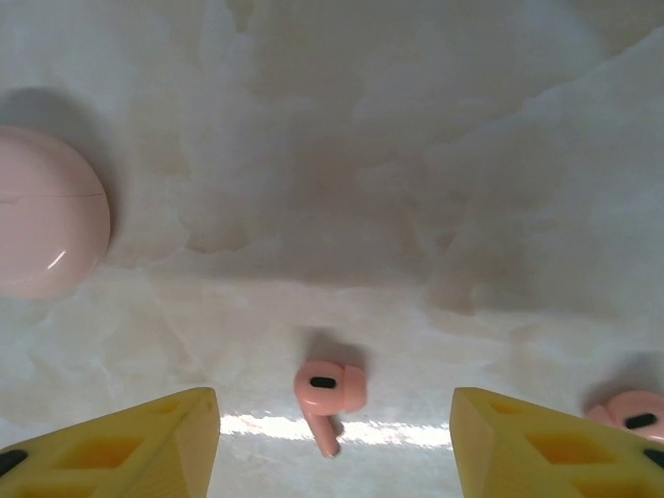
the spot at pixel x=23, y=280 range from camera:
12 cm
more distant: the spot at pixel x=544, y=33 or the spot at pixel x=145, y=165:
the spot at pixel x=145, y=165
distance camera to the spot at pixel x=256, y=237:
12 cm
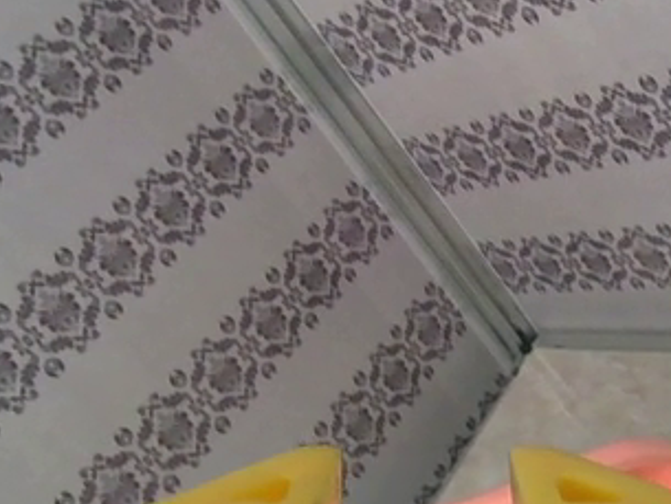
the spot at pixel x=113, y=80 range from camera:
71 cm
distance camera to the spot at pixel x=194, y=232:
75 cm
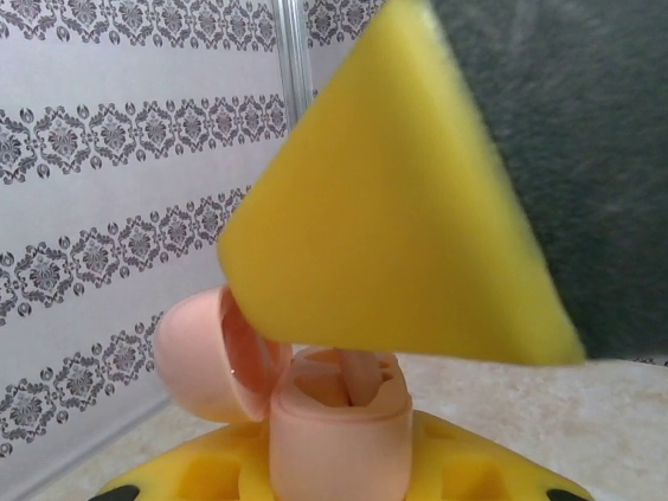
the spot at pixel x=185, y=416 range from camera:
57 cm
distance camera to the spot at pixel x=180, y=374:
7 cm
